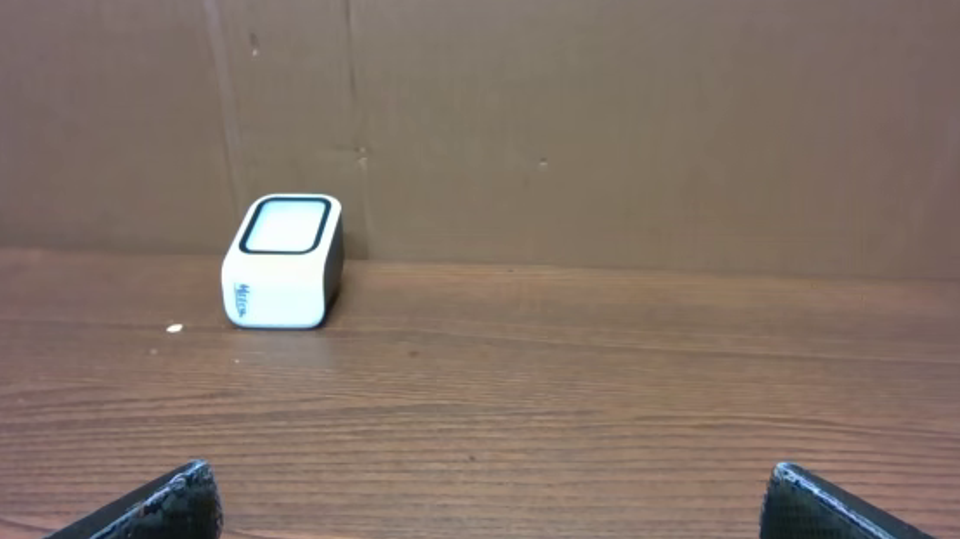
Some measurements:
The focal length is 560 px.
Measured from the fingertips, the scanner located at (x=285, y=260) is 43.5 cm away.
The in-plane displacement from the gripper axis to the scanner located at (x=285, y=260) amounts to 17.8 cm left and 11.1 cm down.
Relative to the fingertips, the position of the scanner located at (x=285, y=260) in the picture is higher.
